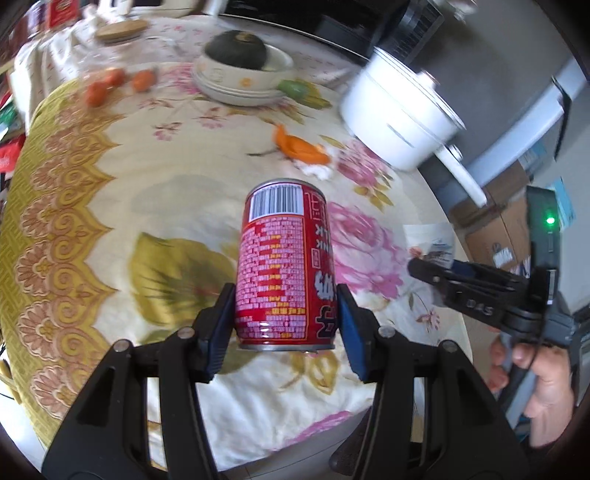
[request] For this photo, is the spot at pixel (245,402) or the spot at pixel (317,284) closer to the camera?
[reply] the spot at pixel (317,284)
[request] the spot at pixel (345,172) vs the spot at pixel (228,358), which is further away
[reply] the spot at pixel (345,172)
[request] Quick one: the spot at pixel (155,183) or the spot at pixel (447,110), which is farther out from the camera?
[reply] the spot at pixel (447,110)
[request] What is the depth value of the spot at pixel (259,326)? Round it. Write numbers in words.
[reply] nine centimetres
